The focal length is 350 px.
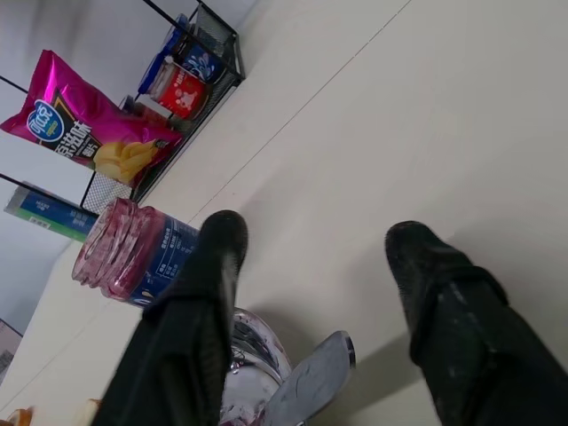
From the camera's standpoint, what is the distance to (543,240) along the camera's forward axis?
10.5 cm

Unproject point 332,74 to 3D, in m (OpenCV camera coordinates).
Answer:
(0.036, -0.100, 0.249)

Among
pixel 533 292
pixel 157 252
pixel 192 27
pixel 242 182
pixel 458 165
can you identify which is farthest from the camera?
pixel 192 27

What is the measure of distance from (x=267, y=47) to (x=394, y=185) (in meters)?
0.30

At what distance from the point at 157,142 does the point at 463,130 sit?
1.371ft

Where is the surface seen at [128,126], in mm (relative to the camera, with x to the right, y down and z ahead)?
(-198, -113, 450)

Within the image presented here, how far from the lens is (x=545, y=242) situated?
10.4 cm

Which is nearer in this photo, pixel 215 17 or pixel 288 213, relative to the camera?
pixel 288 213

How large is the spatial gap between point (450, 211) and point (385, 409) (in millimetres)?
73

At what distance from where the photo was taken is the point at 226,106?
1.321ft

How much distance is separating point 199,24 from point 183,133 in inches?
5.55

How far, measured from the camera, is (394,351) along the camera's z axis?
0.12 metres

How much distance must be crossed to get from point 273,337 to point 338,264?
4.3 centimetres

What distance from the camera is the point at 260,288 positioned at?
0.19m

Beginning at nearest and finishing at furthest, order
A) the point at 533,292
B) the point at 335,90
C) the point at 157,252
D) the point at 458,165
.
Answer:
the point at 533,292
the point at 458,165
the point at 157,252
the point at 335,90

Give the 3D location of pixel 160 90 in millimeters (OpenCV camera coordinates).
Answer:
(-154, -156, 442)

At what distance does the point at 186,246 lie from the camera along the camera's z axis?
200mm

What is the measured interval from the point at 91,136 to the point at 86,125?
0.01 meters

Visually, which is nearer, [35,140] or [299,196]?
[299,196]

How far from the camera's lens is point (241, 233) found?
104 millimetres

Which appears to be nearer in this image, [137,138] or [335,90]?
[335,90]

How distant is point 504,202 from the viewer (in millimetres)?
118

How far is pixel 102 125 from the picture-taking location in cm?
43.4
